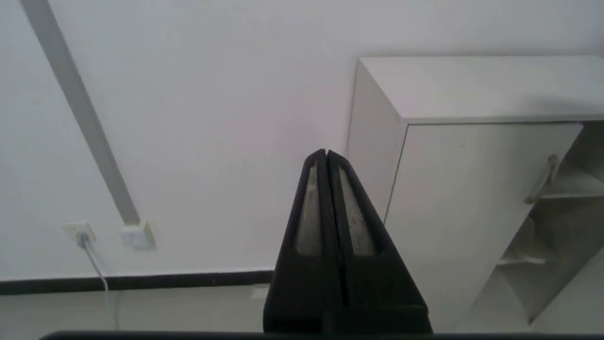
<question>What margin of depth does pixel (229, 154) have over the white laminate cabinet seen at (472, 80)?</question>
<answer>22.4 cm</answer>
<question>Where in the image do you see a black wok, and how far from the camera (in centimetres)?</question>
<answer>can't see any black wok</answer>
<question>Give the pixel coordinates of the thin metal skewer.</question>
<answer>thin metal skewer not visible</answer>
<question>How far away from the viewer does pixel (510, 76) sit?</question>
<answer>45.1 cm</answer>
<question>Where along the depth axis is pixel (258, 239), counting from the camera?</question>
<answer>82.1 cm</answer>
